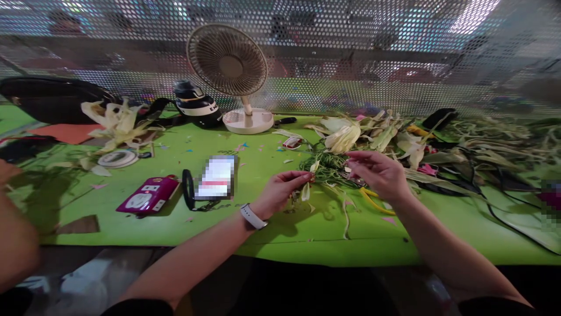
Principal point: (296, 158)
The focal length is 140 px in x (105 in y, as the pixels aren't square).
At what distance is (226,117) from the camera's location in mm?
535

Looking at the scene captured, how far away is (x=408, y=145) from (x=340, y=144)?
0.255m

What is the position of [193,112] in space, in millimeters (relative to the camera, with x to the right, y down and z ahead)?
(-337, -199, 451)

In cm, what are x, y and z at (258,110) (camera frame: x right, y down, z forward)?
(-15.7, -26.4, 57.8)

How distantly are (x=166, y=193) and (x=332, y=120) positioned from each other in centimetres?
54.3

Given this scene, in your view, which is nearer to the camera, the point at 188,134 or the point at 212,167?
the point at 212,167

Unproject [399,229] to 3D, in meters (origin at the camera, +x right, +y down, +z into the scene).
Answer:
(0.216, 0.199, 0.288)

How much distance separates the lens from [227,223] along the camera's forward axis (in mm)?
234

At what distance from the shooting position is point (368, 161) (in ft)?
0.824

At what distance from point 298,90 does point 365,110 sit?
374 mm

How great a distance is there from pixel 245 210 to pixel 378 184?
0.748 feet

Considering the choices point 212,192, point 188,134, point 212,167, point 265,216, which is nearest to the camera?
point 265,216

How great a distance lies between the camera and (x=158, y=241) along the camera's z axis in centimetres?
27.9

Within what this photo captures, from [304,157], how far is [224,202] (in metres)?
0.262

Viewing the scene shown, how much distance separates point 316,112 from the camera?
0.631m

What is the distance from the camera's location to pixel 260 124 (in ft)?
1.650

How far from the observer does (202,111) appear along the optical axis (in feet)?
1.509

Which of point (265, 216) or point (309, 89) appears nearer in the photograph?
point (265, 216)

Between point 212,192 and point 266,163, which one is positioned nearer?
point 212,192

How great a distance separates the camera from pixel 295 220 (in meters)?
0.296

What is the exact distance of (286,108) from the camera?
2.107ft

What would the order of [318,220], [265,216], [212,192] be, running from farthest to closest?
1. [212,192]
2. [318,220]
3. [265,216]

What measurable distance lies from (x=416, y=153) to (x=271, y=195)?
18.16 inches
